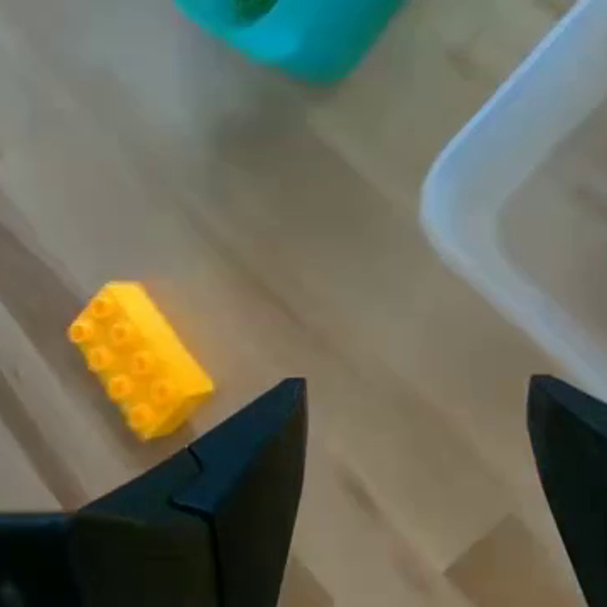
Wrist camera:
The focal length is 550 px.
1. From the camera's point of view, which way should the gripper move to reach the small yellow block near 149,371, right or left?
left
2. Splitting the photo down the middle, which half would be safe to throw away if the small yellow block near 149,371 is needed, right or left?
right
